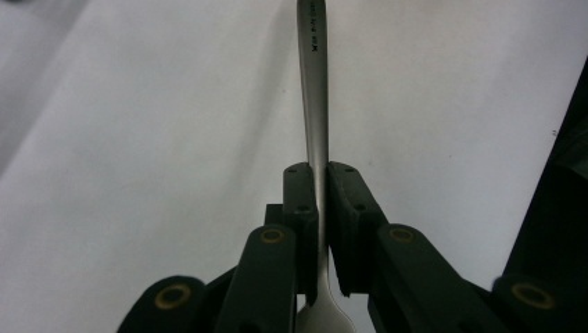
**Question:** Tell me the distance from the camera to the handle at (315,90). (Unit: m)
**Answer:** 0.095 m

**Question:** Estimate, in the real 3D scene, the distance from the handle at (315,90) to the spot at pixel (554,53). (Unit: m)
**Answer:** 0.163 m

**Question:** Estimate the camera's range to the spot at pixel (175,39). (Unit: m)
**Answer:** 0.147 m

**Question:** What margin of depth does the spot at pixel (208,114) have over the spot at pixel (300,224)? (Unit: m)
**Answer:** 0.070 m

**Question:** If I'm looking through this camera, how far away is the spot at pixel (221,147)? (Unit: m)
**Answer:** 0.145 m

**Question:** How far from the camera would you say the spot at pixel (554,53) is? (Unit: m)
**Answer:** 0.168 m

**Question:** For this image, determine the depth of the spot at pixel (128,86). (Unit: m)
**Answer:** 0.143 m

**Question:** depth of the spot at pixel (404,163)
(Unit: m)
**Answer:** 0.154 m

